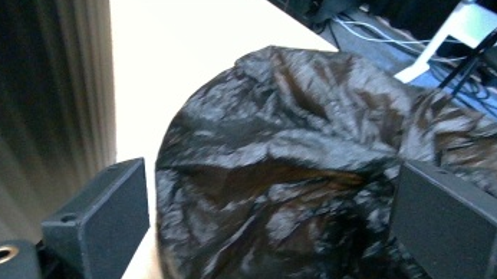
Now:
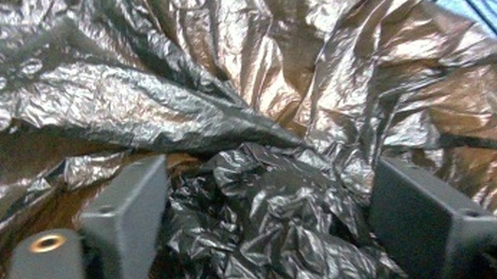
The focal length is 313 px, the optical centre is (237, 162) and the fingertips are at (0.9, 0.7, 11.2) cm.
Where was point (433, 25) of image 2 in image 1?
[460, 111]
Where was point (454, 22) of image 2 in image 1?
[472, 111]
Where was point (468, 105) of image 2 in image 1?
out of view
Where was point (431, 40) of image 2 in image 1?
[460, 120]
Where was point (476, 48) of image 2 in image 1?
[490, 126]
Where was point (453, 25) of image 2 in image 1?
[472, 113]
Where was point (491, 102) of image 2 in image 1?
out of view
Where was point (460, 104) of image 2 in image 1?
[493, 165]
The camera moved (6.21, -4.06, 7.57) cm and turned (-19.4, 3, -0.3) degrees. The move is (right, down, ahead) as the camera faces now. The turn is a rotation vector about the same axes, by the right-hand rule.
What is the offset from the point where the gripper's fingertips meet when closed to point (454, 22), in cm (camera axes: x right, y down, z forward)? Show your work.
Match in image 1: (472, 111)
Lens distortion: too large to triangulate
Estimated depth ≈ 14.4 cm
Right of the camera = (x - centre x) * depth / focal length = (454 - 237) * 14.4 / 313 = 10.0 cm
Down from the camera = (y - centre y) * depth / focal length = (22 - 162) * 14.4 / 313 = -6.4 cm
From the fingertips = (right, down, depth) - fingertips = (10.0, -6.4, 14.4) - (0.9, 0.7, 11.2) = (9.1, -7.1, 3.2) cm
Would the fingertips close on that exact spot? no
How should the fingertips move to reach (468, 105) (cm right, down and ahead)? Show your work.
Match in image 1: out of view, so can't triangulate
Estimated depth ≈ 15.0 cm
Right of the camera = (x - centre x) * depth / focal length = (468 - 237) * 15.0 / 313 = 11.1 cm
Down from the camera = (y - centre y) * depth / focal length = (105 - 162) * 15.0 / 313 = -2.7 cm
From the fingertips = (right, down, depth) - fingertips = (11.1, -2.7, 15.0) - (0.9, 0.7, 11.2) = (10.2, -3.4, 3.8) cm
Would the fingertips close on that exact spot? no
